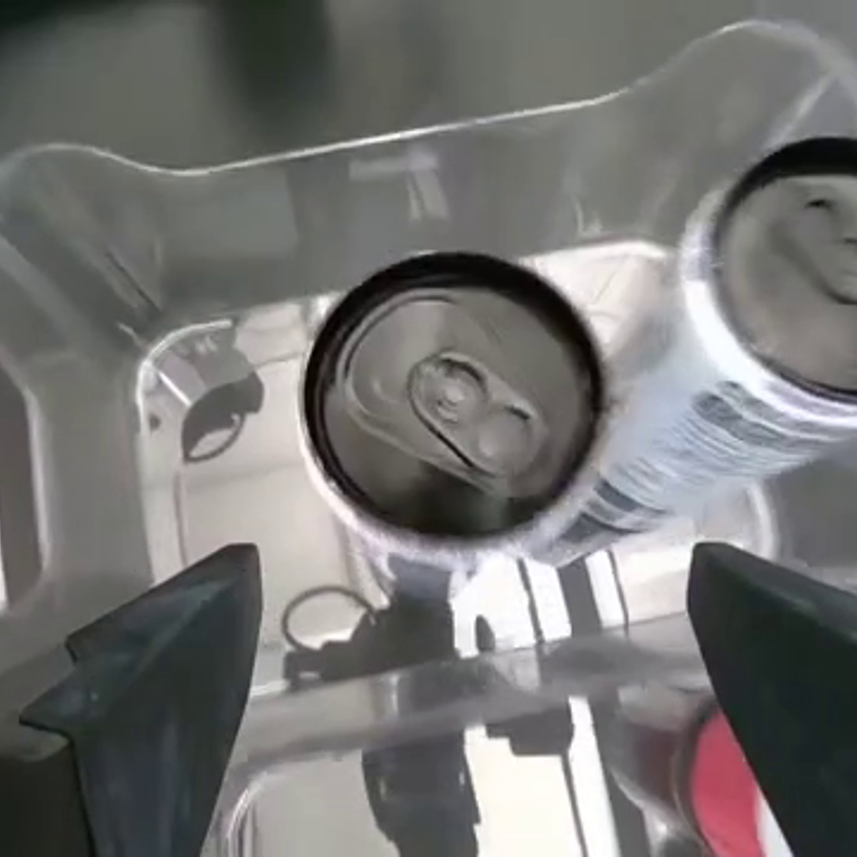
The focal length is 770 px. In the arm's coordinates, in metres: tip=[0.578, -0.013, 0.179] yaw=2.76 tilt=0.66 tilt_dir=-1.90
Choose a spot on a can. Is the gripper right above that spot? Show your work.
Can: pixel (455, 377)
Spot straight below the gripper: (451, 626)
Offset right in the image ~ -0.002 m
Offset up in the image ~ 0.038 m
Image right, in the arm's axes = (cos(yaw), sin(yaw)) = (cos(2.76), sin(2.76)) = (-0.928, 0.372)
Image up, in the arm's axes = (-sin(yaw), cos(yaw)) = (-0.372, -0.928)
Move = offset right * image right + offset up * image up = -0.002 * (-0.928, 0.372) + 0.038 * (-0.372, -0.928) = (-0.012, -0.036) m
Goal = tip + move = (0.578, -0.013) + (-0.012, -0.036) = (0.566, -0.049) m
Length of the move = sqrt((-0.012)**2 + (-0.036)**2) = 0.038 m
Lined up (within 0.02 m)? 0.038 >= 0.02, so no
